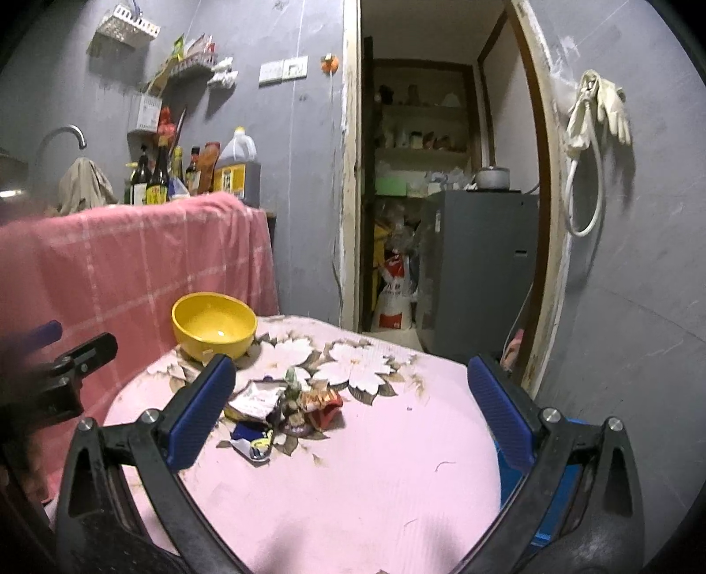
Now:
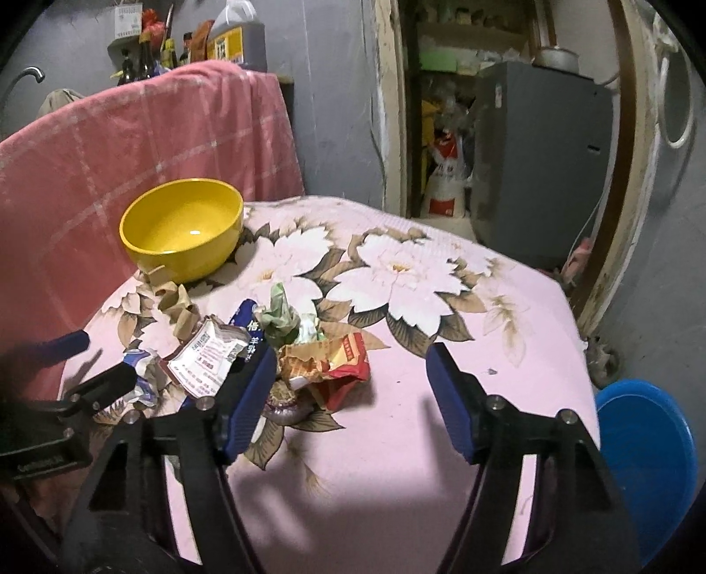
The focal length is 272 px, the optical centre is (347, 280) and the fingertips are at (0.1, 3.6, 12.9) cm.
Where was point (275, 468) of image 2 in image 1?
[296, 455]
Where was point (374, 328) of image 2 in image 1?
[342, 392]
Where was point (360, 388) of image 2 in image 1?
[336, 420]
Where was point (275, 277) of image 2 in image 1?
[280, 366]
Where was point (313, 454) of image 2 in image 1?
[315, 449]
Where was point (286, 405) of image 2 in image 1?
[299, 425]
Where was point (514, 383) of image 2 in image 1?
[423, 413]
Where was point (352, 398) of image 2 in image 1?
[332, 425]
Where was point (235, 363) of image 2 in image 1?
[279, 398]
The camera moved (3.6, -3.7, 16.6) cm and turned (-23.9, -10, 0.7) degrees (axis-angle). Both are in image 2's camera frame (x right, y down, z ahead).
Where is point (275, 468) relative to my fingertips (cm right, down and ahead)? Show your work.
Match in image 1: (296, 455)
Lens distortion: noticeable, but triangulation still works here
Without the rotation = (296, 455) rotated by (23.9, 10, -0.7) degrees = (350, 321)
Shift in y = 321 - 468 = -147 px
Pixels from centre = 321 - 280 = 41 px
Depth = (focal length · move down - pixels from centre · move ahead) / shift = (272 · (-3.7) - 41 · 16.6) / (-147) = (-1006.4 - 680.6) / (-147) = -1687 / (-147) = 11.5 cm
Right of the camera ≈ -3.9 cm
Down from the camera ≈ 9.9 cm
From the fingertips = (right, down, depth) - fingertips = (-3.9, 9.9, 11.5) - (0.1, 3.6, 12.9) = (-4.0, 6.3, -1.4) cm
Would closing now pinch that exact spot? no
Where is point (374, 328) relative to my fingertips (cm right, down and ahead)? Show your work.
Match in image 1: (342, 392)
Lens distortion: too large to triangulate
Depth by eye ≈ 19.6 cm
Right of the camera = (x - centre x) · depth / focal length = (374 - 347) · 19.6 / 272 = 1.9 cm
Down from the camera = (y - centre y) · depth / focal length = (328 - 280) · 19.6 / 272 = 3.5 cm
From the fingertips = (right, down, depth) - fingertips = (1.9, 3.5, 19.6) - (0.1, 3.6, 12.9) = (1.8, -0.1, 6.7) cm
Would closing now pinch that exact spot? no
